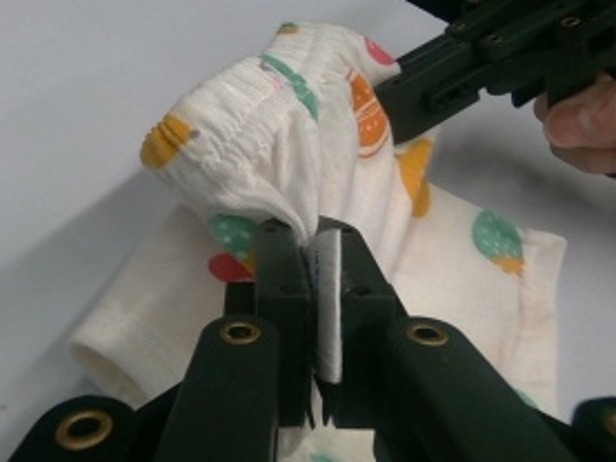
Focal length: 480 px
When you look at this picture and think about how far things are from the camera, which would you say is nearer, pixel (5,23) or pixel (274,298)?
Pixel (274,298)

What margin of depth does pixel (181,87) have over pixel (47,156) (cm)?
~5.4cm

Out of pixel (570,269) and pixel (374,121), which is closer in?
Pixel (374,121)

how far away is pixel (565,121) from the camera in this shot
Use cm.
~20.7cm

So how far is pixel (374,121) from pixel (5,23) (cm)?
~17.8cm

Pixel (565,121) to pixel (274,298), how far (cm)?
~17.8cm

